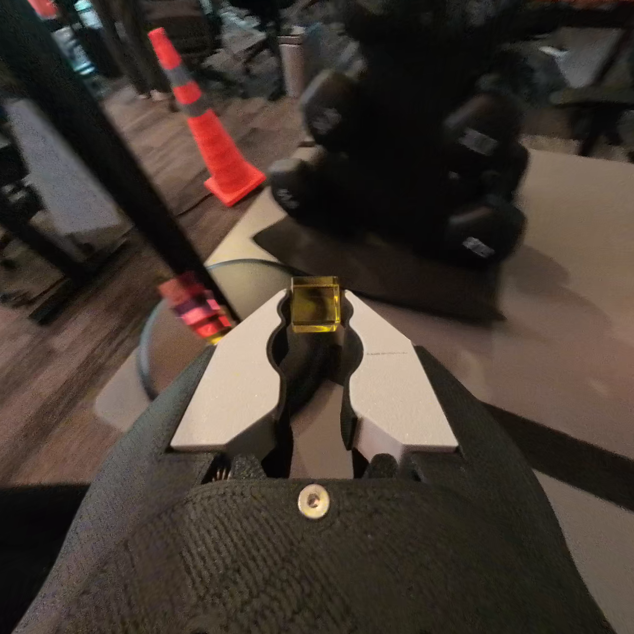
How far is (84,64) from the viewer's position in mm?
2910

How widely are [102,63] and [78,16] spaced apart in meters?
0.40

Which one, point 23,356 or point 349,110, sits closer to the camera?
point 349,110

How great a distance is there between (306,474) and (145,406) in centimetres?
20.3

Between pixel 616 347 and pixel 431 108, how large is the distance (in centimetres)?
35.7

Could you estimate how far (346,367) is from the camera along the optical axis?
12.93 inches

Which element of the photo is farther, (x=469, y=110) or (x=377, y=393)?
(x=469, y=110)

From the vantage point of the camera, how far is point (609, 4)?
1.37 m

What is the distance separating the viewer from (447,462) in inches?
2.37

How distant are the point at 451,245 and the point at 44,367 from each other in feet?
5.07

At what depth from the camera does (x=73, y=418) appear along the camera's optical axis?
99.3 centimetres

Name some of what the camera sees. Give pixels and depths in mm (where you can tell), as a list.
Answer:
- coloured cubes (195, 308): 190 mm
- orange cone (212, 131): 1335 mm
- yellow see-through cube (314, 306)
- black pole (103, 144): 141 mm

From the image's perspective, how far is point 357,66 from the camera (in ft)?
1.00

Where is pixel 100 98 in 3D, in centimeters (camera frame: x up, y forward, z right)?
(207.0, 251.7, -205.2)

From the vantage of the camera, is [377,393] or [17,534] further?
[17,534]

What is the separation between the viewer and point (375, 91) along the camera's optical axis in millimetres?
265

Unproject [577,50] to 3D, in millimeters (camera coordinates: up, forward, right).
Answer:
(2031, 2023, 1981)

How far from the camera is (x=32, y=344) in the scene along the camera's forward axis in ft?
3.82
